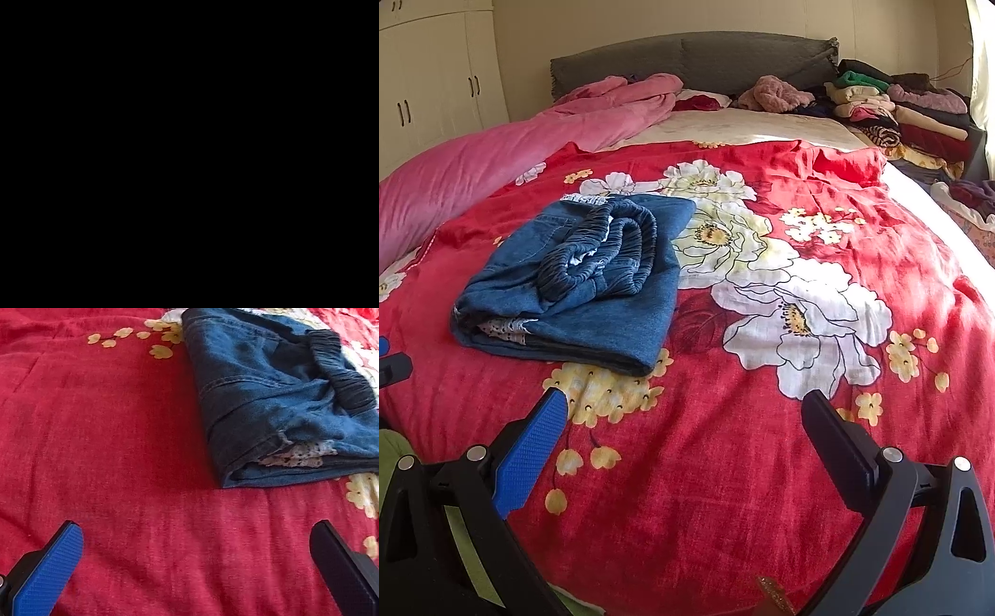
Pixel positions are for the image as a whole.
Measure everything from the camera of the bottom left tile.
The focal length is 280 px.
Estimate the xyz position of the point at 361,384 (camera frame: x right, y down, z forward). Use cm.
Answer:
(13.0, -5.8, 17.8)

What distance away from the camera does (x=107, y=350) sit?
0.847 feet

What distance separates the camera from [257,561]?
15.9cm

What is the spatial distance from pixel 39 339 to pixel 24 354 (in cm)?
2.8

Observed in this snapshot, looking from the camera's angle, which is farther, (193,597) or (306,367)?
(306,367)

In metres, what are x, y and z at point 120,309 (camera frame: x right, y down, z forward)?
(-0.087, -0.187, 0.302)

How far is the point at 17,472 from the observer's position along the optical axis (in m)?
0.163

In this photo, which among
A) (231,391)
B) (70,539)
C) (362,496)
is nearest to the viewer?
(70,539)

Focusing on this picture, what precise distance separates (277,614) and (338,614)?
0.047 m

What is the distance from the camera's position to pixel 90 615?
0.399 ft

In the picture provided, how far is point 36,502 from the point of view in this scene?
0.156 meters

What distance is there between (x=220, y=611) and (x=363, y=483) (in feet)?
0.518

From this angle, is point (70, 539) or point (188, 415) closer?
point (70, 539)

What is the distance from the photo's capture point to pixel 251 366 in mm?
194

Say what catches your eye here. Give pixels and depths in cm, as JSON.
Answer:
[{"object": "red flowered bedspread", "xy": [58, 413], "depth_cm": 19.9}]

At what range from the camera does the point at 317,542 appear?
0.337 ft

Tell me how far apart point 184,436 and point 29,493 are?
0.378 feet

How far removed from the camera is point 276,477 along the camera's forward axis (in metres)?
0.187
